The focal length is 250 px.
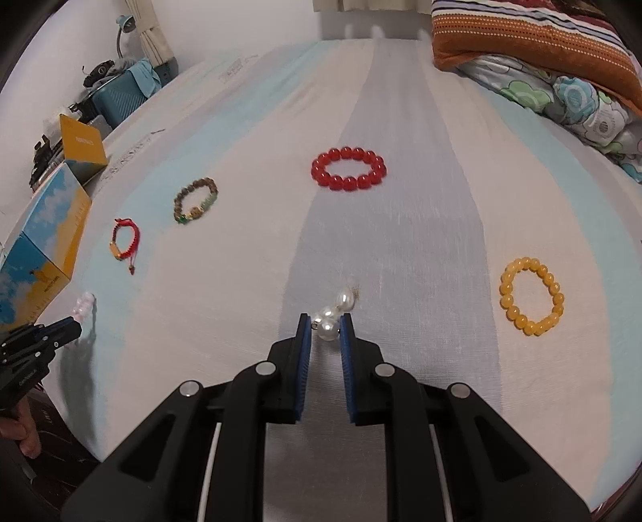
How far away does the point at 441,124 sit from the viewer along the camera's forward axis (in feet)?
0.97

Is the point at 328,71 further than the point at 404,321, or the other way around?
the point at 328,71

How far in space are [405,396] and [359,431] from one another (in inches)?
3.08

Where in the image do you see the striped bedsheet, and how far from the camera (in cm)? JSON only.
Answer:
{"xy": [401, 249], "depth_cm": 17.9}

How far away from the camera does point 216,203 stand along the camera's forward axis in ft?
0.76

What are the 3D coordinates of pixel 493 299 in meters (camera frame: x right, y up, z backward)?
(0.119, -0.027, -0.147)

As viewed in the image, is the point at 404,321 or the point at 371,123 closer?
the point at 404,321

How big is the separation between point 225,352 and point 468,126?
0.42 metres

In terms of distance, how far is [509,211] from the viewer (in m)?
0.19

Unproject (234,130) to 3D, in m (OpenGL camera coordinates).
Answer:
(-0.150, 0.212, -0.340)

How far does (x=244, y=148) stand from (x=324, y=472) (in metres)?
0.35

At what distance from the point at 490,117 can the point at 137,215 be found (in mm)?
582

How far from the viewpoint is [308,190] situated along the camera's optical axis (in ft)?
0.74

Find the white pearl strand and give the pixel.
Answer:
(333, 317)

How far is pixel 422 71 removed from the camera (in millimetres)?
474

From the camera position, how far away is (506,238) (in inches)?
6.78

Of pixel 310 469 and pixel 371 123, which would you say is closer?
pixel 310 469

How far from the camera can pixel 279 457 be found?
110 millimetres

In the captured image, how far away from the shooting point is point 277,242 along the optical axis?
0.19 m
